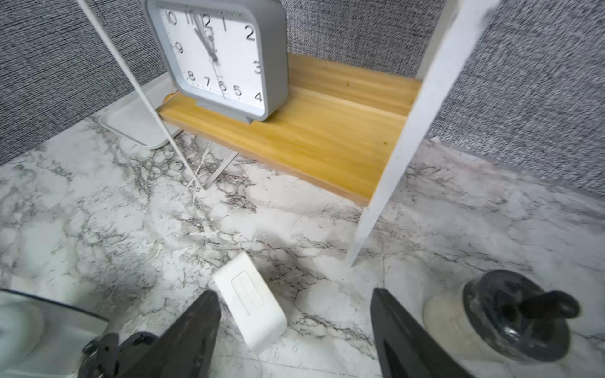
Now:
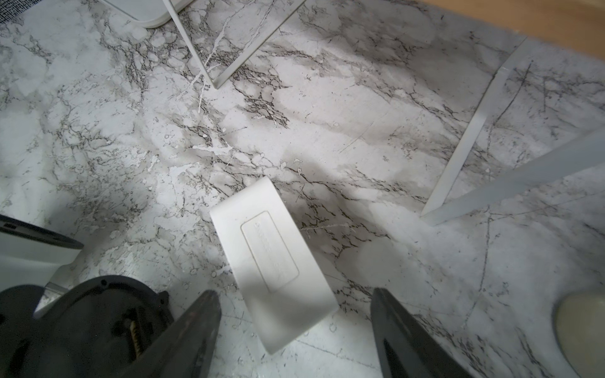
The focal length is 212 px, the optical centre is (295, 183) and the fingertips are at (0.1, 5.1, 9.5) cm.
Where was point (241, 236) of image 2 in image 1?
[231, 287]
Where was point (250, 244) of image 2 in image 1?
[237, 291]
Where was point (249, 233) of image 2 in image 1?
[236, 284]
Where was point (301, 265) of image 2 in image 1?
[265, 298]
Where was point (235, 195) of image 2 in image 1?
[224, 264]
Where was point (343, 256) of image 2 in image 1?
[298, 297]
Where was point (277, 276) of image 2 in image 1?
[252, 305]
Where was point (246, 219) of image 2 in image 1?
[234, 277]
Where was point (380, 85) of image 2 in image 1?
[313, 179]
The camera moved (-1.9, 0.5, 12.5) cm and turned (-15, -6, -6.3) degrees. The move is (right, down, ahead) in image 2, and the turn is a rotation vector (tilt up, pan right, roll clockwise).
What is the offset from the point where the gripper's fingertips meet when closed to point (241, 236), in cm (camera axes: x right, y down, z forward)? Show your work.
In image 1: (231, 287)
Lens distortion: small, but non-square pixels can throw off triangulation
Depth by eye ≈ 11.7 cm
Right of the camera ≈ -3.0 cm
Down from the camera ≈ 2.7 cm
Offset = (right, down, depth) − fingertips = (-3.0, 2.7, 11.7) − (0.1, 5.1, 9.5) = (-3.1, -2.4, 2.2) cm
Would closing now pinch that exact spot? no
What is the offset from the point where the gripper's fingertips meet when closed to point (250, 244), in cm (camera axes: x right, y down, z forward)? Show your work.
In image 1: (237, 291)
Lens distortion: small, but non-square pixels can throw off triangulation
Depth by eye ≈ 11.5 cm
Right of the camera ≈ -2.4 cm
Down from the camera ≈ 3.1 cm
Offset = (right, down, depth) − fingertips = (-2.4, 3.1, 11.5) − (0.1, 5.1, 9.5) = (-2.5, -2.0, 2.0) cm
Would closing now pinch that exact spot? no
